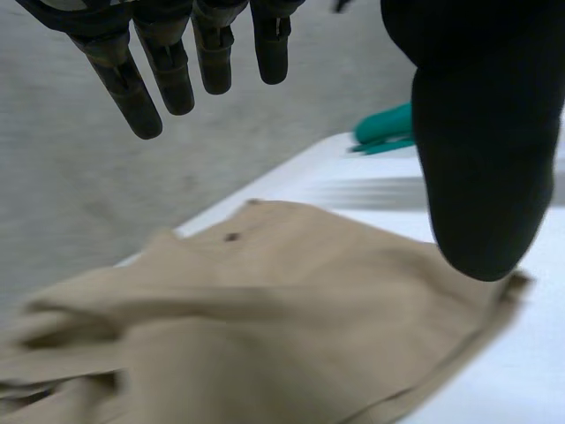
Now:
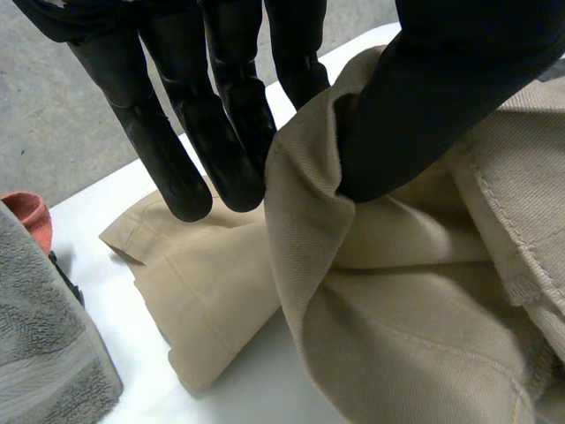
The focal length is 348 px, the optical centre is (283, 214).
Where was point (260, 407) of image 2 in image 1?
out of view
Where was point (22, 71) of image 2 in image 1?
out of view
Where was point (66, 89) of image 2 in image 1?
[1, 219]
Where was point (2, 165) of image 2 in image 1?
out of view
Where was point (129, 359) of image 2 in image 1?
out of view
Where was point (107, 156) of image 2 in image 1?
[44, 287]
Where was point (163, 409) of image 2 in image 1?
out of view
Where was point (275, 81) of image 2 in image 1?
[234, 193]
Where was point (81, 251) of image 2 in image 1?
out of view
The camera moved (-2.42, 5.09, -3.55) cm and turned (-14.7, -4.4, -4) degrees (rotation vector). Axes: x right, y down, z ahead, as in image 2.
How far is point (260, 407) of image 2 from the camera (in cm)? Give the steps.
Match in image 1: out of view, so can't triangulate
Estimated depth ~ 18.5 cm
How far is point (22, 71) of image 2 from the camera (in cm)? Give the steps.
Match in image 1: out of view, so can't triangulate
Estimated depth ~ 54.2 cm
